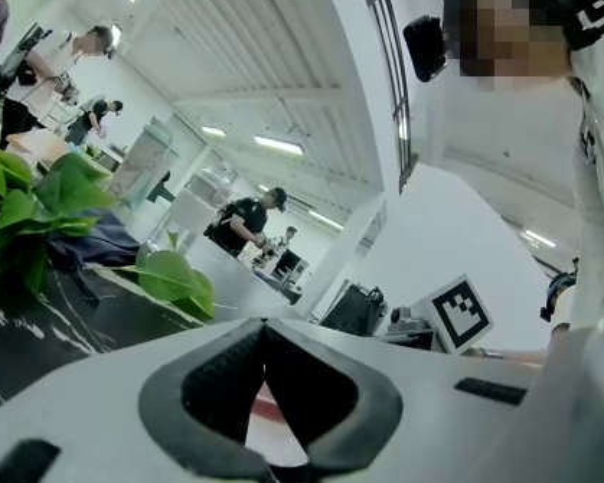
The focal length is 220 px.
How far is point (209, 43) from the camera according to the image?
2119 millimetres

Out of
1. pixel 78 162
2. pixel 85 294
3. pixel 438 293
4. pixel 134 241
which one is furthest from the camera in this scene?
pixel 134 241

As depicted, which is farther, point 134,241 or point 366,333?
point 366,333

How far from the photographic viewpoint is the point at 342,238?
3.18 metres

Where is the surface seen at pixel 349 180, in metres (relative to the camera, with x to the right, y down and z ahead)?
(0.868, -1.064, 3.806)

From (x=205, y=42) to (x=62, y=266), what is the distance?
3.62 metres

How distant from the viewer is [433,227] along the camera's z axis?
3.30 meters

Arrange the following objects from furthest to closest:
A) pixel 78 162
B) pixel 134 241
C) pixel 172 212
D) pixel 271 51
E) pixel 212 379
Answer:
pixel 271 51 → pixel 172 212 → pixel 134 241 → pixel 78 162 → pixel 212 379

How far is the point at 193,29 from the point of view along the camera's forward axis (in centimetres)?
190.5

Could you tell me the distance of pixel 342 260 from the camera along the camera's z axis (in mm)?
3042

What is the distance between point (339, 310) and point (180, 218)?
2.64m

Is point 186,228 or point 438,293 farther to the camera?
point 186,228

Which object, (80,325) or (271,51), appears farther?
(271,51)

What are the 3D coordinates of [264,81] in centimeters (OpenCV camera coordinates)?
(-45.9, -225.1, 254.2)

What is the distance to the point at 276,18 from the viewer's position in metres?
1.48

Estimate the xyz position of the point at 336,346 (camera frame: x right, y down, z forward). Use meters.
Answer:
(0.015, 0.042, 0.085)

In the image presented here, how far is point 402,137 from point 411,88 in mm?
842

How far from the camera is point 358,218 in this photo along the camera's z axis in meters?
3.23

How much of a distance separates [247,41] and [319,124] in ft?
4.83

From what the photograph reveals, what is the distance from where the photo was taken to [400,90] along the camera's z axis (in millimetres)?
2492

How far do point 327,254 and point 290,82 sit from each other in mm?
2381

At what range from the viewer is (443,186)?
3.51 meters

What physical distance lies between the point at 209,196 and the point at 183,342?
0.30 meters
